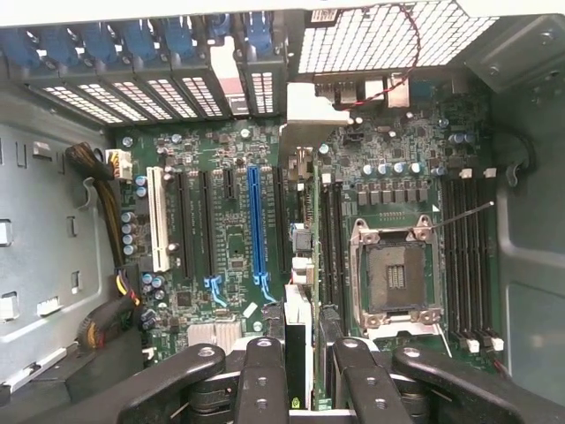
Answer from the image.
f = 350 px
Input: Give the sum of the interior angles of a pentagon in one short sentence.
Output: The interior angles of a pentagon add up to 540 degrees.
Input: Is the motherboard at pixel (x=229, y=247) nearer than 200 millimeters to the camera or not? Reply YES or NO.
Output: NO
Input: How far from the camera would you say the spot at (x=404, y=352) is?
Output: 101 millimeters or so.
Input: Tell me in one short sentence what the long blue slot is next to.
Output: The long blue slot is next to black expansion slots on the green board.
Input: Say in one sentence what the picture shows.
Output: A black gripper reaches into an open desktop computer, where a green circuit board with slots, a processor socket and cables can be seen.
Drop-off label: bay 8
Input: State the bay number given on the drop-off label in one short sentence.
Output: The drop-off label gives bay 8.
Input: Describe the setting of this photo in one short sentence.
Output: It is the inside of an open metal computer case.
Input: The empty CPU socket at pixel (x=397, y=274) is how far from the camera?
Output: Roughly 299 millimeters.
